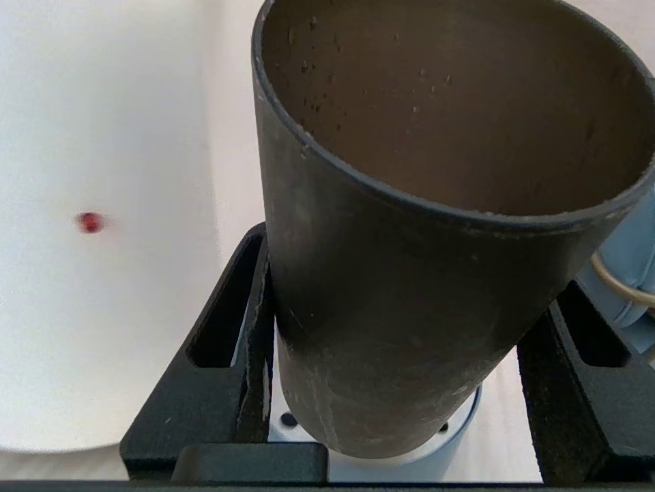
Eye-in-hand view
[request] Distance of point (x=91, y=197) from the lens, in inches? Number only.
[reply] 5.5
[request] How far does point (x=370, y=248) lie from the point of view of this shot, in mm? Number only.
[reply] 80
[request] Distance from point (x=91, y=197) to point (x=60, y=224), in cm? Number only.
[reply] 1.3
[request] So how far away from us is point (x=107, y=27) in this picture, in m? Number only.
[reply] 0.121
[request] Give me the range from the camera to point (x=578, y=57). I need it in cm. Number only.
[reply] 11.1
